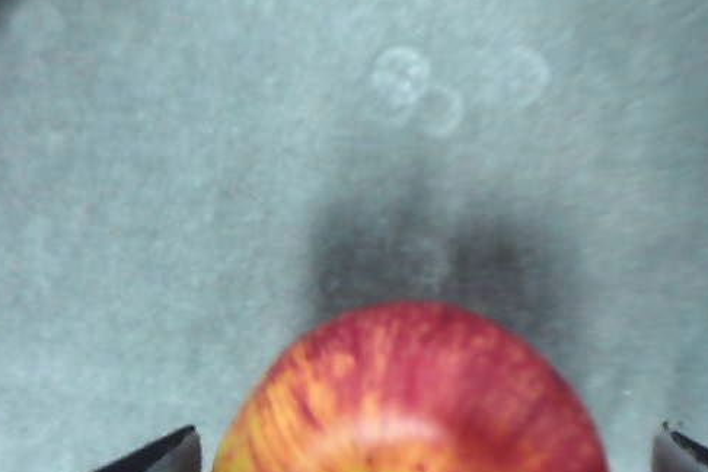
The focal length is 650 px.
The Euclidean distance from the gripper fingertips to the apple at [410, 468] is 1.0 inches.
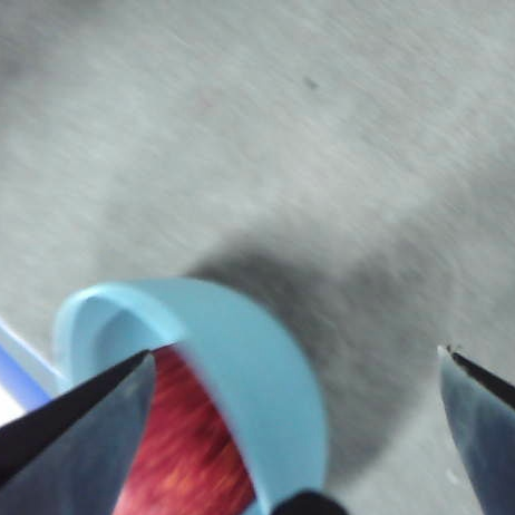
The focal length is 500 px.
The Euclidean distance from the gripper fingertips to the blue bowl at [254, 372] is 2.3 inches.
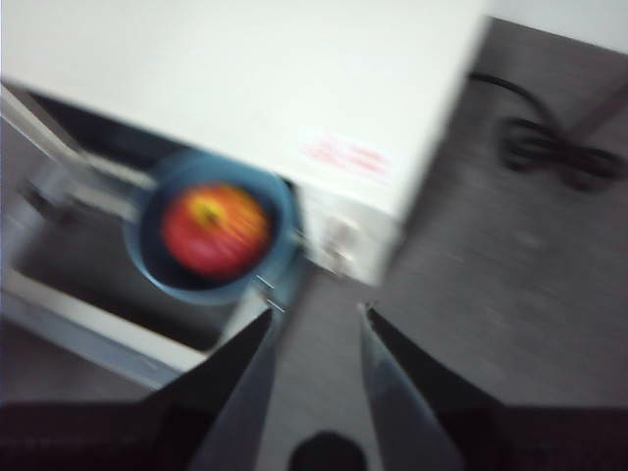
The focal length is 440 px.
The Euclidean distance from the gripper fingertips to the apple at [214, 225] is 7.4 inches.
